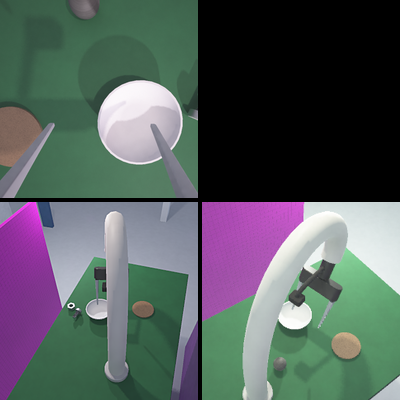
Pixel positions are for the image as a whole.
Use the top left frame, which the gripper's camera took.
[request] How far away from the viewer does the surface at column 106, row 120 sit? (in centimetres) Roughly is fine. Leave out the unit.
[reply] 19
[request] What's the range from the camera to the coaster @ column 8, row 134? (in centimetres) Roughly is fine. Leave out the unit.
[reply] 21
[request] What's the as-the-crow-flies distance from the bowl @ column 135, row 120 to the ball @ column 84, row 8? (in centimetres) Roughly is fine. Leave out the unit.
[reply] 18
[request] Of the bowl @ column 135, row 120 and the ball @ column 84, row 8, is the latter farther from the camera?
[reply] no
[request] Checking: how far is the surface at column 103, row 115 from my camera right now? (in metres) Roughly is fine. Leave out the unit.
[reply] 0.18
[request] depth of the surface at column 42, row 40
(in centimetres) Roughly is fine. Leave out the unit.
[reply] 20
